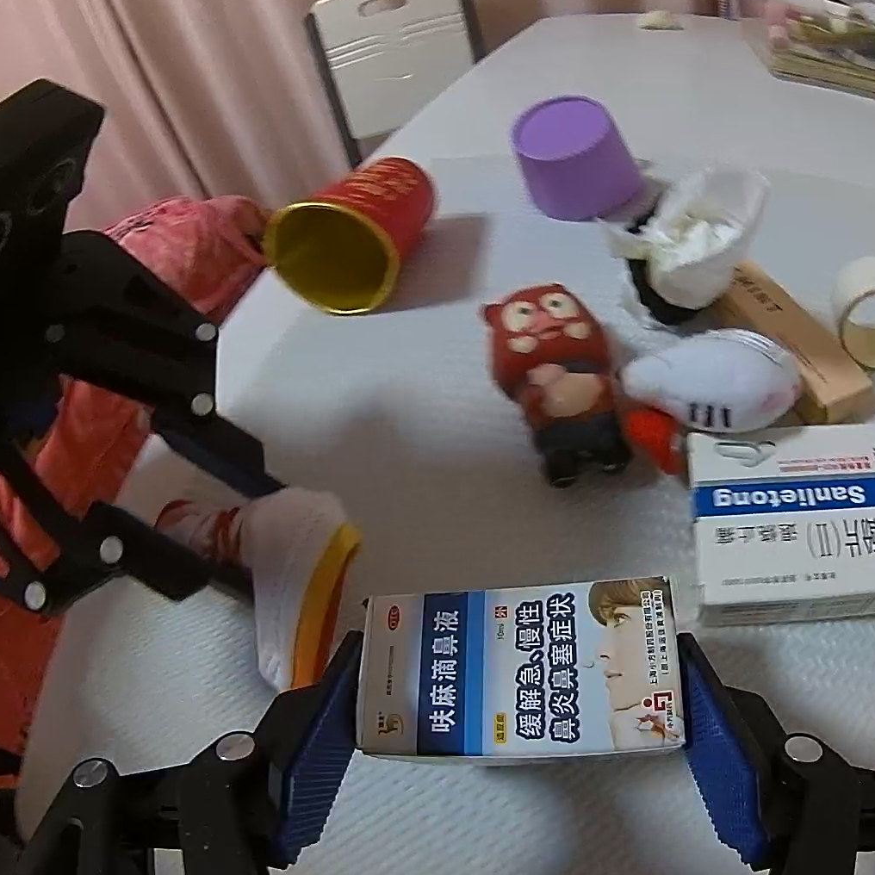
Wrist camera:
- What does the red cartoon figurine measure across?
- 3 cm
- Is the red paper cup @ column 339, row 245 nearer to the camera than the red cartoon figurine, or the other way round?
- the red cartoon figurine
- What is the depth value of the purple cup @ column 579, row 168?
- 23 cm
